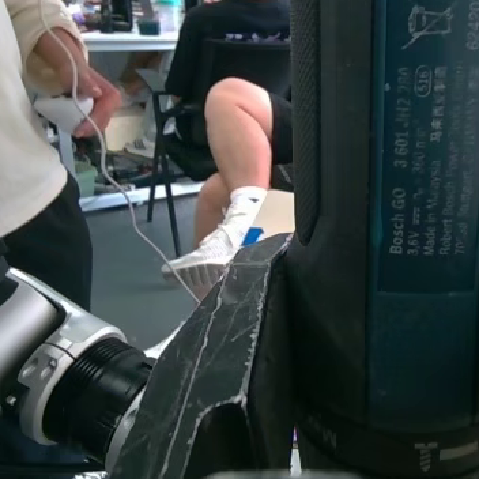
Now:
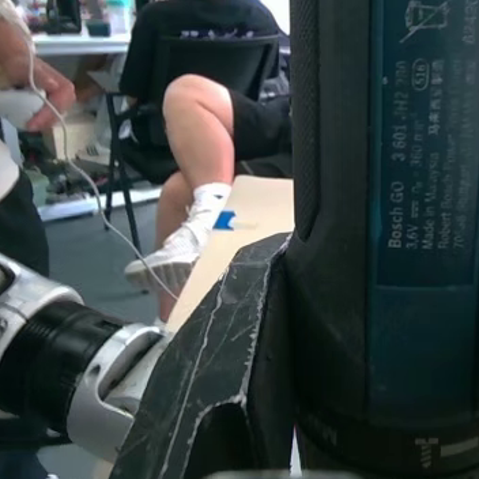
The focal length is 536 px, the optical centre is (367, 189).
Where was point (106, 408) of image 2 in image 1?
hidden
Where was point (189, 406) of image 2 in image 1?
on the gripper
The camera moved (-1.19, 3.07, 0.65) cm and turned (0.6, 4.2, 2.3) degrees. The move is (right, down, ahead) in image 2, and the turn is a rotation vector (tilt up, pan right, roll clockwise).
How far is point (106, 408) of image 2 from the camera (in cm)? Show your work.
In image 1: hidden, so can't triangulate
Depth by eye ≈ 24.3 cm
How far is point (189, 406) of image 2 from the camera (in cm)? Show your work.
In image 1: it moves with the camera, so can't triangulate
Depth by eye ≈ 5.8 cm
